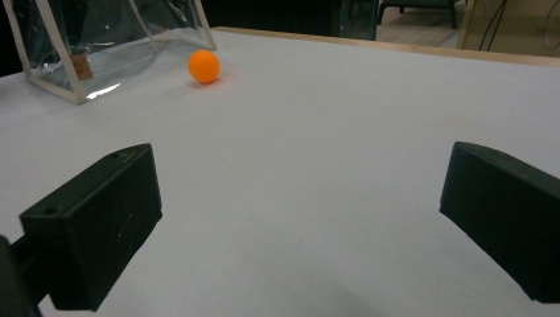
How about the orange ball near [202, 65], does it exceed 0.052 meters across? True or false? -> False
Not the pixel distance, the real one: how far is the orange ball near [202, 65] from the small brown label near [81, 62]? Give it in metres. Digits only. -> 0.153
